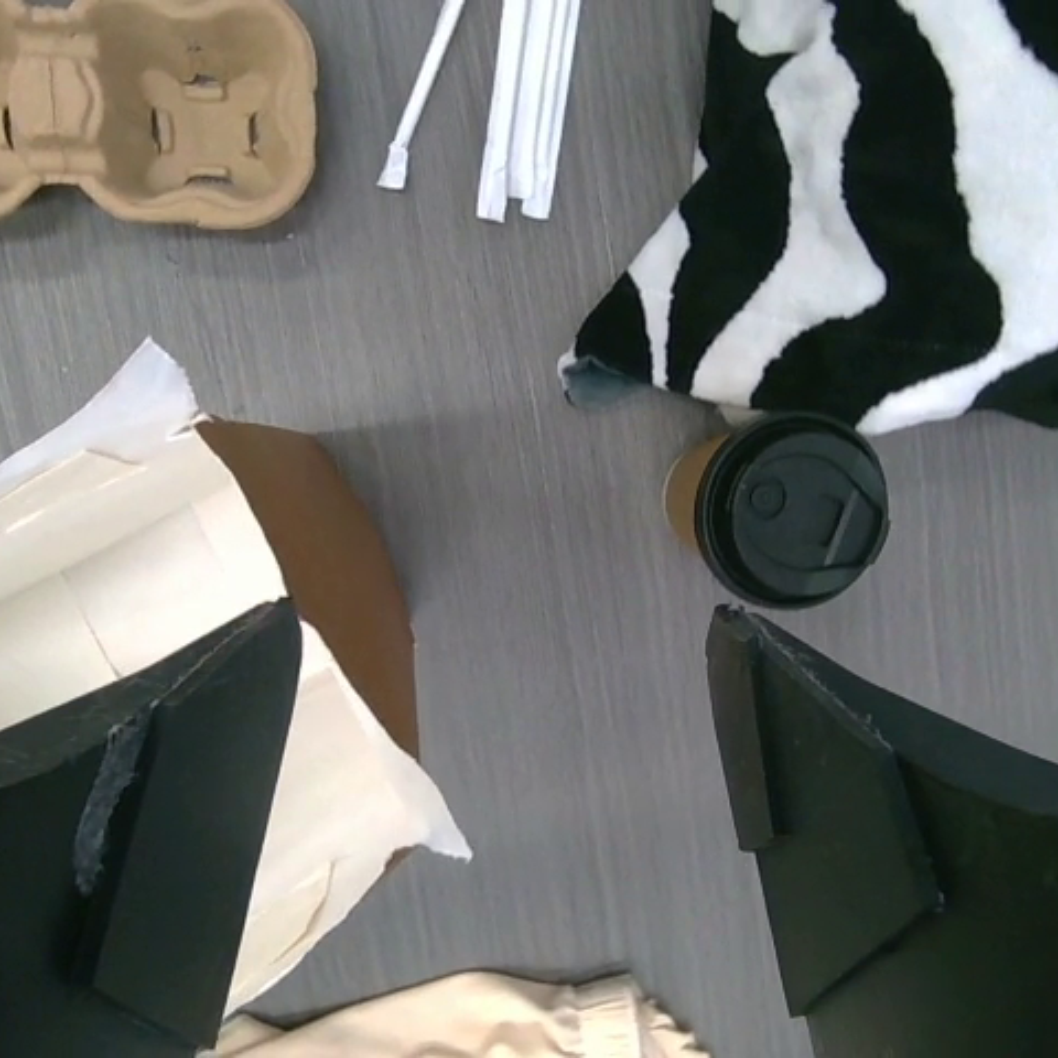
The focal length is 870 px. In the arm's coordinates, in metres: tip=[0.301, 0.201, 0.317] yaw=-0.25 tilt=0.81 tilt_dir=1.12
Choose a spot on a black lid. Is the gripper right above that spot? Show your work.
Black lid: at (794, 505)
Where the gripper would land: (397, 513)
Error right in the image ≈ 0.162 m
Error up in the image ≈ 0.009 m
Image right, in the arm's axes = (cos(yaw), sin(yaw)) = (cos(-0.25), sin(-0.25)) = (0.969, -0.247)
Image up, in the arm's axes = (-sin(yaw), cos(yaw)) = (0.247, 0.969)
Move = error right * image right + error up * image up = 0.162 * (0.969, -0.247) + 0.009 * (0.247, 0.969) = (0.159, -0.031) m
Goal = tip + move = (0.301, 0.201) + (0.159, -0.031) = (0.460, 0.170) m
Length of the move = sqrt(0.159^2 + (-0.031)^2) = 0.162 m
Lined up (within 0.02 m)? 0.162 >= 0.02, so no
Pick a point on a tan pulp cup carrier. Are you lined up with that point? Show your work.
Tan pulp cup carrier: at (173, 109)
Where the gripper would land: (397, 513)
Error right in the image ≈ -0.106 m
Error up in the image ≈ 0.192 m
Image right, in the arm's axes = (cos(yaw), sin(yaw)) = (cos(-0.25), sin(-0.25)) = (0.969, -0.247)
Image up, in the arm's axes = (-sin(yaw), cos(yaw)) = (0.247, 0.969)
Move = error right * image right + error up * image up = -0.106 * (0.969, -0.247) + 0.192 * (0.247, 0.969) = (-0.055, 0.212) m
Goal = tip + move = (0.301, 0.201) + (-0.055, 0.212) = (0.246, 0.413) m
Length of the move = sqrt((-0.055)^2 + 0.212^2) = 0.219 m
Lined up (within 0.02 m)? 0.219 >= 0.02, so no
